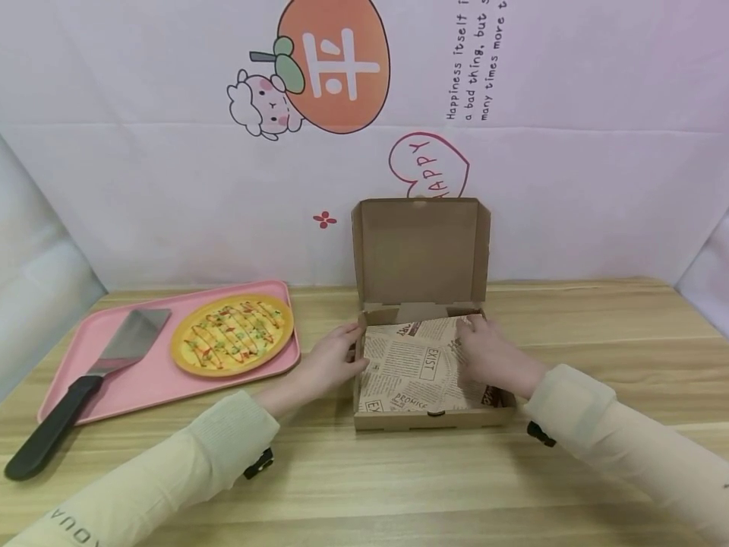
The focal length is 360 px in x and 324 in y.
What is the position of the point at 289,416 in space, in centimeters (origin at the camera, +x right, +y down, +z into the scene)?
(-8.9, 19.2, 44.8)

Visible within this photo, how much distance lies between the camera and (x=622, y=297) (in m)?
0.572

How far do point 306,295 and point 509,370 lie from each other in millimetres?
381

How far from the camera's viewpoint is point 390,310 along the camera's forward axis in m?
0.556

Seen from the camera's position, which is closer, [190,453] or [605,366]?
[190,453]

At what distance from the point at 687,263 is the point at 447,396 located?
1.652ft

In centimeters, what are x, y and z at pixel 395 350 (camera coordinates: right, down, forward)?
(4.5, 12.2, 51.4)

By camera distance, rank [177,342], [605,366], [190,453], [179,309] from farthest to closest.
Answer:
[179,309] > [177,342] > [605,366] > [190,453]

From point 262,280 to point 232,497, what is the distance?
366mm

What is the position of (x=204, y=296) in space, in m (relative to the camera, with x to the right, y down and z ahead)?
(-0.263, 0.043, 0.626)

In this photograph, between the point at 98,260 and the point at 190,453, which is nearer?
the point at 190,453

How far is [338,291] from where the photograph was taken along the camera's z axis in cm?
64.2

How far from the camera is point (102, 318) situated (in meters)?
0.614

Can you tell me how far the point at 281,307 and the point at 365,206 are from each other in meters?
0.221

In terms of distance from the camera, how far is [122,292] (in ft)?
2.244

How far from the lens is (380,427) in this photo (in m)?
0.425

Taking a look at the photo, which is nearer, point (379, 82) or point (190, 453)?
point (190, 453)

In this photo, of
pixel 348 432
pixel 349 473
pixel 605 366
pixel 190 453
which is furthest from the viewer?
pixel 605 366

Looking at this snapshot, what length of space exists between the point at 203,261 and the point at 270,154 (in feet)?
0.822

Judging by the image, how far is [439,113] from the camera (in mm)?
441

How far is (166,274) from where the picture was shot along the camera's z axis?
65.6 cm

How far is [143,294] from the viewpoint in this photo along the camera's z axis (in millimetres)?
685

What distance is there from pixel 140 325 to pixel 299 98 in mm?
577
